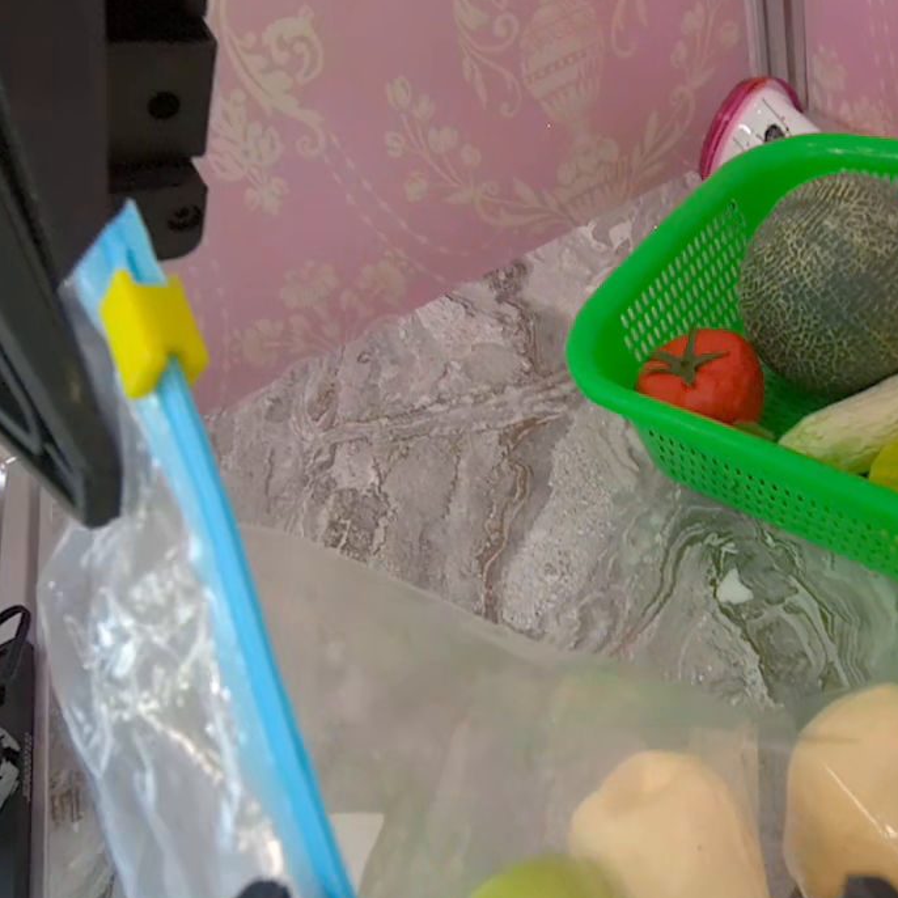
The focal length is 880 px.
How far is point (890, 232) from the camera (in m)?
0.48
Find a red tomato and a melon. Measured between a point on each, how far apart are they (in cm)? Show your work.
Red tomato: at (707, 376), depth ≈ 50.6 cm
Melon: at (847, 251), depth ≈ 47.5 cm
Difference in the image plane ≈ 9.2 cm
Depth difference = 50.6 − 47.5 = 3.1 cm
Total distance = √(difference in the image plane² + depth difference²) = √(9.2² + 3.1²) = 9.7 cm
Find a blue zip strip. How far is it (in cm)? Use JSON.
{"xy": [123, 251], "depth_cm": 11.7}
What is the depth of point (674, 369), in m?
0.52
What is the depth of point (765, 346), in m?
0.53
